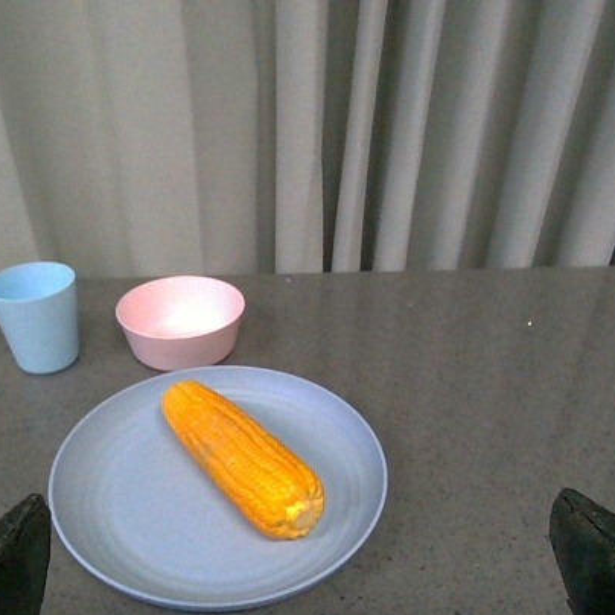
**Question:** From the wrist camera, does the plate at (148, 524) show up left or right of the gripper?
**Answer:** Should be left.

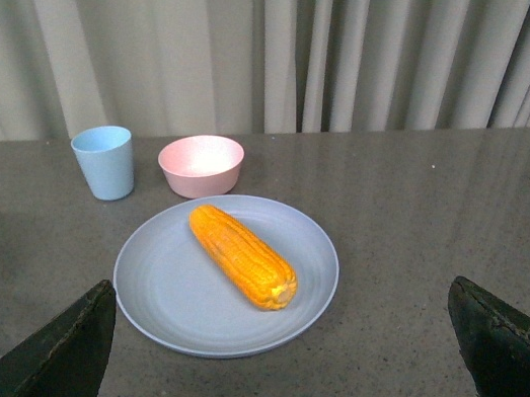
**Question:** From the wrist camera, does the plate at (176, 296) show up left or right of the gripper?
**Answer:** Should be left.

